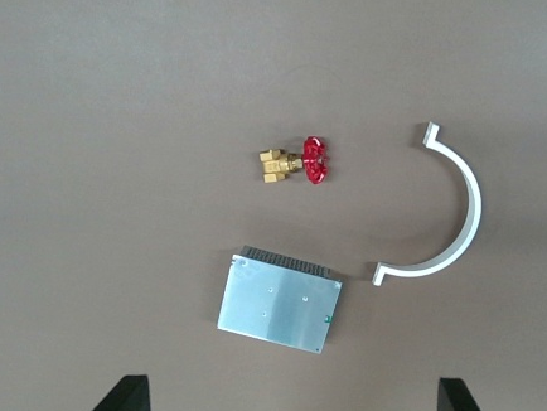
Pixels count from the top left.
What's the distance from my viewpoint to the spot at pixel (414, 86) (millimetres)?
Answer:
534 millimetres
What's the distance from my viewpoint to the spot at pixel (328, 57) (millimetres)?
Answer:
539 millimetres
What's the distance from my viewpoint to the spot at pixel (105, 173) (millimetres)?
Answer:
602 millimetres
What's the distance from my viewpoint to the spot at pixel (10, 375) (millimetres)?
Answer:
686 millimetres
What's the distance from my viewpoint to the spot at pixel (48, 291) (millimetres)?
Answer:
649 millimetres
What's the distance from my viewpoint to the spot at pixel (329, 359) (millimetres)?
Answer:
627 millimetres
